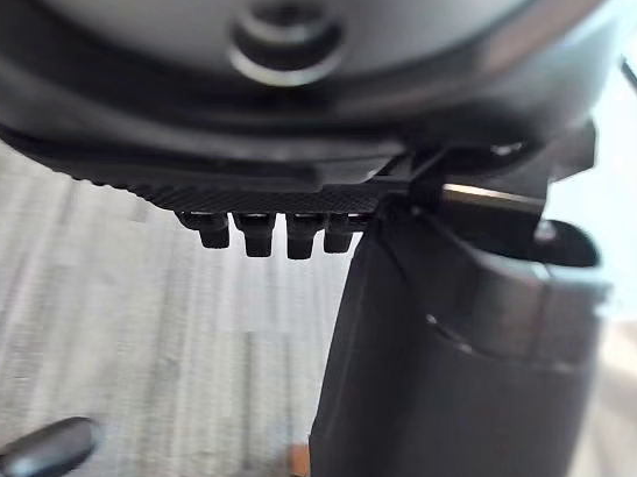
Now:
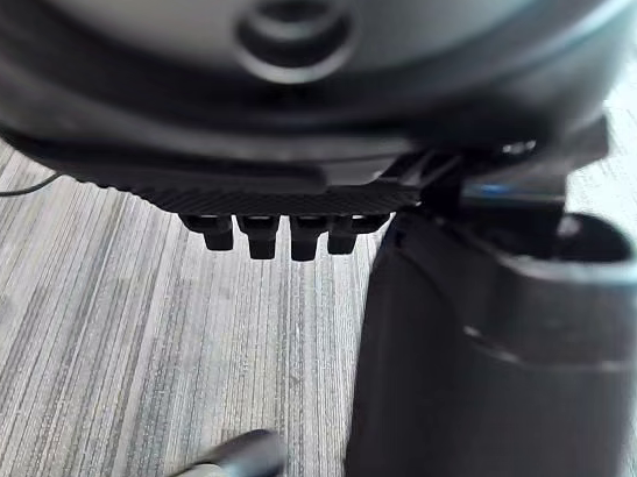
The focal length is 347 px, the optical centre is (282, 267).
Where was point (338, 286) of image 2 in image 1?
[226, 274]
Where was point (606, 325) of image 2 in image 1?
moved
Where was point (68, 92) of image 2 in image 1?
on the gripper
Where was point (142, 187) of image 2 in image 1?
on the gripper
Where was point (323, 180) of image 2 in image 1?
on the gripper
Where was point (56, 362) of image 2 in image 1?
out of view
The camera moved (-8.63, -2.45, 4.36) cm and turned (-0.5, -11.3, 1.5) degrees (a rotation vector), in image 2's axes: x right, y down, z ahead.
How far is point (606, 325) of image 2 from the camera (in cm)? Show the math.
Same point in image 1: it moved, so can't triangulate
Estimated depth: about 3.8 cm
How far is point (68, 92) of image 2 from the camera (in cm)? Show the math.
Same point in image 1: it moves with the camera, so can't triangulate
Estimated depth: about 4.7 cm
